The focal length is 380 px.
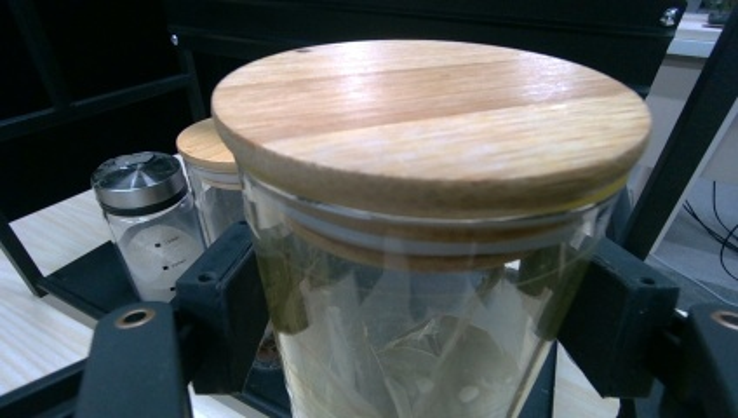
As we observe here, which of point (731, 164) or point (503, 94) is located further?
point (731, 164)

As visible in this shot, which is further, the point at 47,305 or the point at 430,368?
the point at 47,305

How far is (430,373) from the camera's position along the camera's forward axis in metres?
0.062

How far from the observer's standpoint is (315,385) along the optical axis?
0.073 metres

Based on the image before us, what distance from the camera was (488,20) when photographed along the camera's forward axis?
0.793 feet

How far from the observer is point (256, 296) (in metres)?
0.082

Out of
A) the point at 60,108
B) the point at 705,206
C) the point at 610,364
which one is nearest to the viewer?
the point at 610,364

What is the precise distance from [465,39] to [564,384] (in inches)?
9.72

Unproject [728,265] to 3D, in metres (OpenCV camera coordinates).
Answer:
(1.273, 0.200, 1.330)

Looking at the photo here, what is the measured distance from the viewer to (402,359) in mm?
61

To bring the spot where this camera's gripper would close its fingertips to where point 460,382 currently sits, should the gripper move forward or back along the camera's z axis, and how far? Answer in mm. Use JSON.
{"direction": "back", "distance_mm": 49}

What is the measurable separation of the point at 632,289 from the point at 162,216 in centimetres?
26.5

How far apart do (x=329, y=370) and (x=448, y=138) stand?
1.79 inches

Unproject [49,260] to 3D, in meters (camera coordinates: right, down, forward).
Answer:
(-0.293, 0.047, 0.345)

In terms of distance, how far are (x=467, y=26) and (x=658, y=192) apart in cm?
16.2

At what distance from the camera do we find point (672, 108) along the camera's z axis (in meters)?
1.164

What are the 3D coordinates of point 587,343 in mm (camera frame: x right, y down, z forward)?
(46, 28, 79)

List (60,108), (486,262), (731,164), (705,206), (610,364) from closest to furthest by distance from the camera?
(486,262)
(610,364)
(60,108)
(731,164)
(705,206)

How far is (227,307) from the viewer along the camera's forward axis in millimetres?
70

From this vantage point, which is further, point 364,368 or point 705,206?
point 705,206

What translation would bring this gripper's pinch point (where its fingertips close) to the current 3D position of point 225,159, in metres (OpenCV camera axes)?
(-0.072, -0.028, 0.054)

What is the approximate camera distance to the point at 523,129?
0.054 m

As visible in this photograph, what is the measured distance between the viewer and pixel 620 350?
72mm

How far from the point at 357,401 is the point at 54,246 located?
42.0cm

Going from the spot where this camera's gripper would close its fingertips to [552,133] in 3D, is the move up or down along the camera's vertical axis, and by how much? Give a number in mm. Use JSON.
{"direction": "up", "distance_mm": 17}

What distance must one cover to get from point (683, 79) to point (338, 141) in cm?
147.6

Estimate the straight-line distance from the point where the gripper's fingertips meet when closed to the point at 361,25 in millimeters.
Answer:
221
